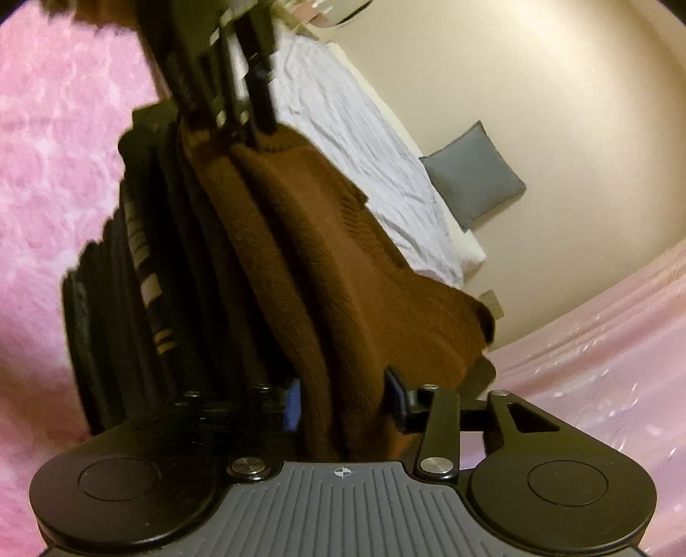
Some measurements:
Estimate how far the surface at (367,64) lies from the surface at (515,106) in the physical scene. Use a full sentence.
The vector from the surface at (515,106) to the surface at (367,64) has a length of 83.4 cm.
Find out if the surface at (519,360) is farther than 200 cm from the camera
no
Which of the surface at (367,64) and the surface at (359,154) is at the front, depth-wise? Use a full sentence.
Of the surface at (367,64) and the surface at (359,154), the one in front from the camera's view is the surface at (359,154).
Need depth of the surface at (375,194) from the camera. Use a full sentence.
In this image, the depth of the surface at (375,194) is roughly 105.0 cm.
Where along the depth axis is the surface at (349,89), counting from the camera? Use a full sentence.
From the lens, the surface at (349,89) is about 117.3 cm away.
